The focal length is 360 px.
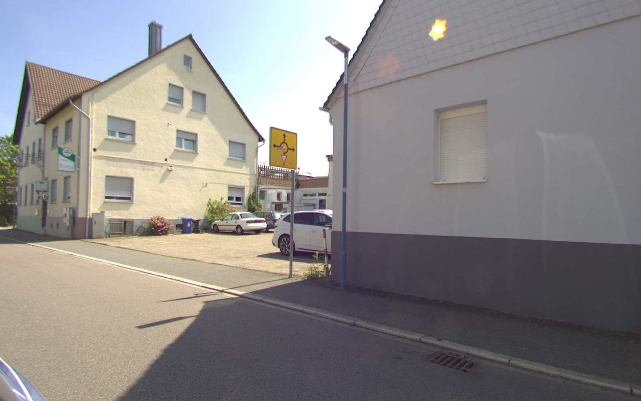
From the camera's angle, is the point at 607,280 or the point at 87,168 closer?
the point at 607,280

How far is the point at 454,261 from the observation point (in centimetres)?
608

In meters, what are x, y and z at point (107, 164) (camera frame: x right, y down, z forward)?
(-12.79, -2.10, 21.14)

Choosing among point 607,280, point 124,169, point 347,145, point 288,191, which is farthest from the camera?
point 288,191

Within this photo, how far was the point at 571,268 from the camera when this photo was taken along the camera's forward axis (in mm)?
5020

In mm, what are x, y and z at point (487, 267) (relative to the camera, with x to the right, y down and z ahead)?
(2591, 1015, 5682)

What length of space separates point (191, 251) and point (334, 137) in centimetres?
916

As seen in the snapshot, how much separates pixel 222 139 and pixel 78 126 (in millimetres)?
9511

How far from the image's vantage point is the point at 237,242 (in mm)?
18044

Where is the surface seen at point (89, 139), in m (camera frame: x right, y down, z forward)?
(-13.36, -3.40, 20.40)

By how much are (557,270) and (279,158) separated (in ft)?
17.5

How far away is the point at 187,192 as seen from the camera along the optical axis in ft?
82.2

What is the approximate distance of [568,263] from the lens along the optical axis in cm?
505

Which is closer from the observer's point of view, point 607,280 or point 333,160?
point 607,280

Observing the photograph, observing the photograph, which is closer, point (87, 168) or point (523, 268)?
point (523, 268)

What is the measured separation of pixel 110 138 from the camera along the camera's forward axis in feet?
70.5

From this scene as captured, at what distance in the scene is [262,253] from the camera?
13.6 m

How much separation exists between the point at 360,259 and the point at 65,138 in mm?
23400

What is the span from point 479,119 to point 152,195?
2184 centimetres

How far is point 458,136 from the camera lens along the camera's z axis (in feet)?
20.7

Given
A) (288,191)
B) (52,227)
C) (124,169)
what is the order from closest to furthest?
1. (124,169)
2. (52,227)
3. (288,191)

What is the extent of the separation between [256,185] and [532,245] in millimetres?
25775

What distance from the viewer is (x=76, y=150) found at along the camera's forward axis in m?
20.6
